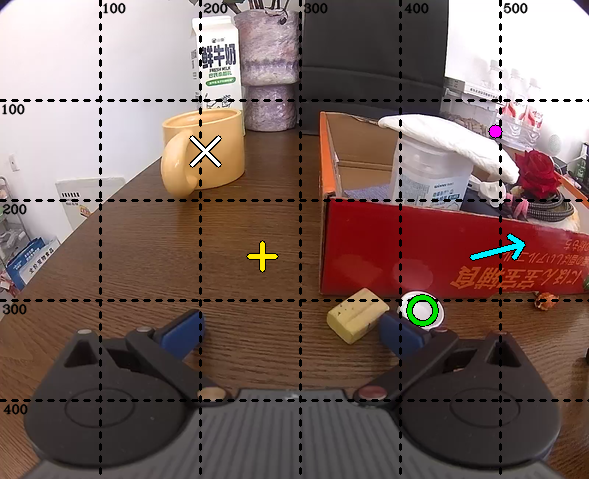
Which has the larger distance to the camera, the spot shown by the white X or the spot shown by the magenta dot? The spot shown by the magenta dot.
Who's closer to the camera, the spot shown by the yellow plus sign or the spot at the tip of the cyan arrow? The spot at the tip of the cyan arrow.
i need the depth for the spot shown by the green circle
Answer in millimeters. 152 millimetres.
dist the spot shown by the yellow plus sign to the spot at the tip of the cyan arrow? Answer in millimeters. 187 millimetres.
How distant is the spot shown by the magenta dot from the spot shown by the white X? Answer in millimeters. 579 millimetres.
